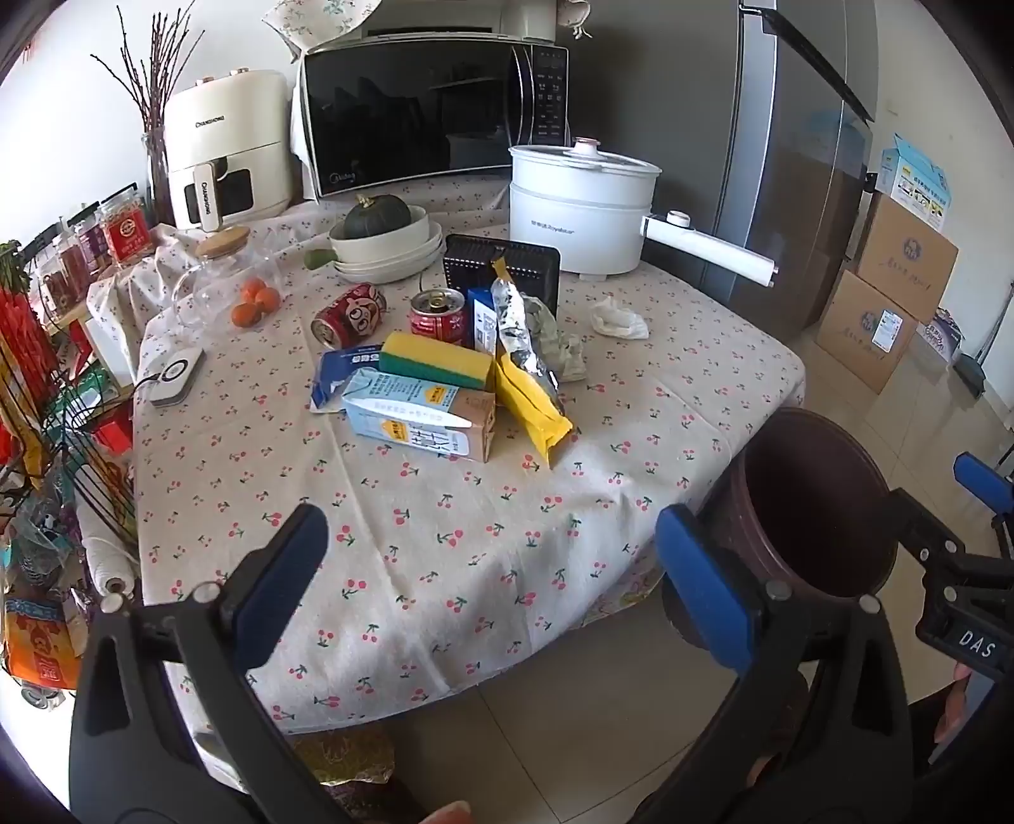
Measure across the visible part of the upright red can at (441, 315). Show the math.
Physical size ≈ 4.9 cm
Edge pixels: (410, 313), (467, 318)
Size in pixels = √((467 − 410)² + (318 − 313)²) = 57 px
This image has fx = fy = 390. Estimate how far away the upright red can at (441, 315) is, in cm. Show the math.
Distance from the camera = focal length × physical size ÷ size in pixels = 390 × 4.9 ÷ 57 = 33.5 cm
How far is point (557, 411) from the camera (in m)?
0.273
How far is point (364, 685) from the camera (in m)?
0.186
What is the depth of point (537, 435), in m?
0.302
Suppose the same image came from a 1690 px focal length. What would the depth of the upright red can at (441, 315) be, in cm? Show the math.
Distance from the camera = focal length × physical size ÷ size in pixels = 1690 × 4.9 ÷ 57 = 145.3 cm
